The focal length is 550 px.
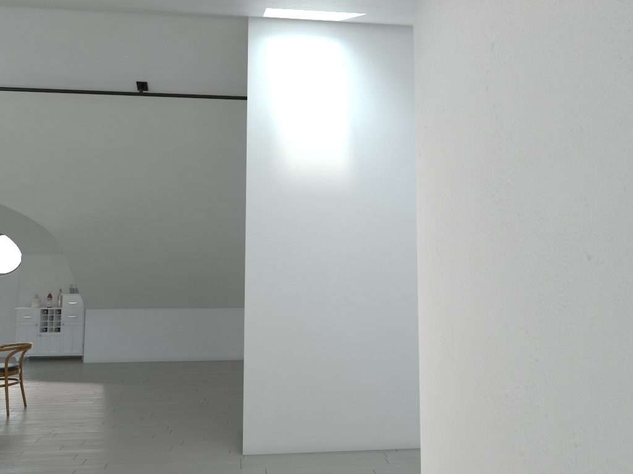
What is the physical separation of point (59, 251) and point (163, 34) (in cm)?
589

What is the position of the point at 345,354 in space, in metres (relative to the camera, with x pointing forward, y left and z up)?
(4.77, -0.26, -1.17)

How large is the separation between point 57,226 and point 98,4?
4471 millimetres

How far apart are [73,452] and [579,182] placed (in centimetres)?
487

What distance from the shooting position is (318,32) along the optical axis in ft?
16.5

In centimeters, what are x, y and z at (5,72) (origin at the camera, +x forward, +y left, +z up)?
(594, 338, 161)

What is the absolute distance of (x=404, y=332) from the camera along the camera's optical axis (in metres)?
4.85

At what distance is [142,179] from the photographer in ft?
23.8

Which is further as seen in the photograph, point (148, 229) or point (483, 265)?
point (148, 229)

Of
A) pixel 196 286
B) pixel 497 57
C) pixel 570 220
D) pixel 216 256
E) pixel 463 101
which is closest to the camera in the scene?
pixel 570 220

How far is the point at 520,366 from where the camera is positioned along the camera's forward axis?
1.25m

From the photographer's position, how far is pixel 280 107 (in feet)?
16.1

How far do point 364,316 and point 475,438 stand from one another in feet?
10.9

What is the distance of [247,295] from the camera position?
15.5 ft

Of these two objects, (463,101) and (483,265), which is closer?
(483,265)

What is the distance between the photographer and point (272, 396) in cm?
466

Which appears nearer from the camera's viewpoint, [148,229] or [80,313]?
[148,229]

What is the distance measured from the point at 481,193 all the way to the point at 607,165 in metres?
0.53

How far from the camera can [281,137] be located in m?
4.89

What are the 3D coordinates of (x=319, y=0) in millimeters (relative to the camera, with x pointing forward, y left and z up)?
(2743, -14, 1104)

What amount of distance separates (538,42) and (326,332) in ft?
12.6

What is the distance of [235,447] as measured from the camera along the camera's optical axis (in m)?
4.78

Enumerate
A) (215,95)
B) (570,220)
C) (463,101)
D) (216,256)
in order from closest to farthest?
(570,220), (463,101), (215,95), (216,256)
